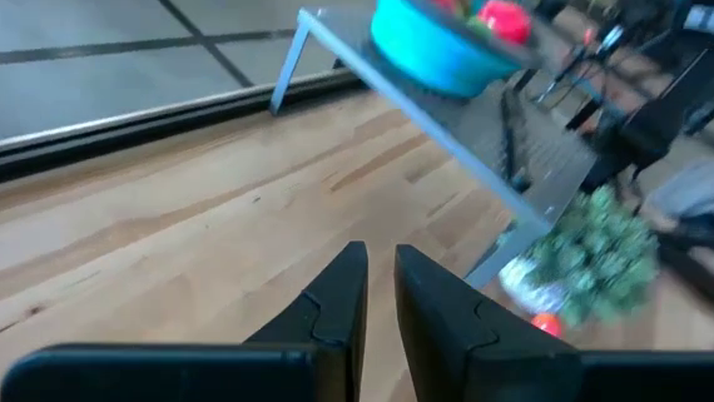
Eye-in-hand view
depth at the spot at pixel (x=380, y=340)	36.2 cm
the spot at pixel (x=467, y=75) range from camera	39.5 cm
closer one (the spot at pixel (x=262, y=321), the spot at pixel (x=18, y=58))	the spot at pixel (x=262, y=321)
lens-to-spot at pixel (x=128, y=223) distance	33.1 cm
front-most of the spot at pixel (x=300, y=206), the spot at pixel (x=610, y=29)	the spot at pixel (x=300, y=206)
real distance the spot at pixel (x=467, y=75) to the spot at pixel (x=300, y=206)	21.3 cm
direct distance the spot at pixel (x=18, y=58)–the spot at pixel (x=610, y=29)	218.7 cm
